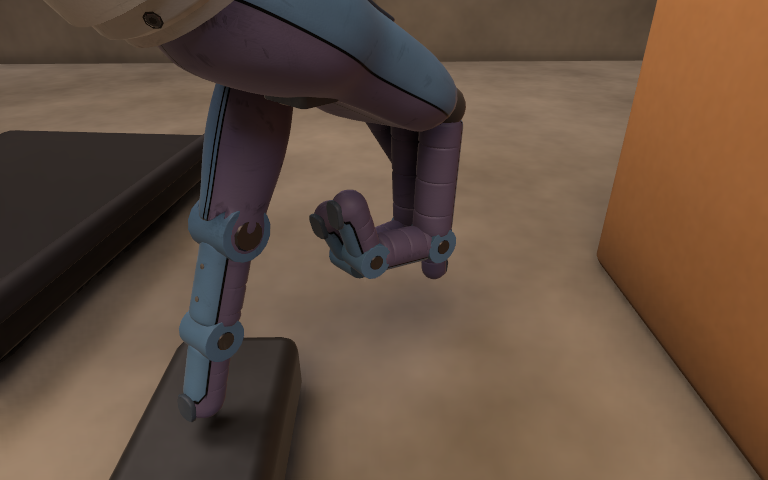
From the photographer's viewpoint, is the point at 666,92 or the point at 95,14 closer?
the point at 95,14

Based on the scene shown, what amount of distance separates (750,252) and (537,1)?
3.405 feet

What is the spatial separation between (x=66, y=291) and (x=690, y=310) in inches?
14.37

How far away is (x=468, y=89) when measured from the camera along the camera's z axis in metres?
0.885

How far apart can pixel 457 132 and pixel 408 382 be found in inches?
5.53

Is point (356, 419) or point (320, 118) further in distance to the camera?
point (320, 118)

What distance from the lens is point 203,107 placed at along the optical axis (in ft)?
2.553

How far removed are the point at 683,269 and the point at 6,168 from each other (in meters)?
0.540

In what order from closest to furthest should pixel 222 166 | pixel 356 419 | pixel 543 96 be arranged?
pixel 222 166 < pixel 356 419 < pixel 543 96

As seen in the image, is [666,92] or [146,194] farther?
[146,194]

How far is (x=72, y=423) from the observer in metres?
0.239

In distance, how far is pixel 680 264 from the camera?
10.32 inches

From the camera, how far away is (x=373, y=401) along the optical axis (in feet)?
0.822

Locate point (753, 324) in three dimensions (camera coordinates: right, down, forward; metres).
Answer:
(0.159, 0.036, 0.211)

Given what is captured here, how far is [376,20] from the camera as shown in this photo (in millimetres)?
136

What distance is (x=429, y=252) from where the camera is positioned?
0.662ft

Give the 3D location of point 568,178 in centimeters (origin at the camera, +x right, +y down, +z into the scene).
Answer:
(19.2, -6.4, 51.3)

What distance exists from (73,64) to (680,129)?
1277 millimetres

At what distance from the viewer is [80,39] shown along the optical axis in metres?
1.113

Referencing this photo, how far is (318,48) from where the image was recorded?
0.388 feet

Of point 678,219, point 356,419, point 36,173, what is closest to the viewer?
point 356,419

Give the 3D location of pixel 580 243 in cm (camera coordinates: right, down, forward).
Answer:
(15.7, 0.3, 39.2)

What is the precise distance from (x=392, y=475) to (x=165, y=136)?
1.472 feet
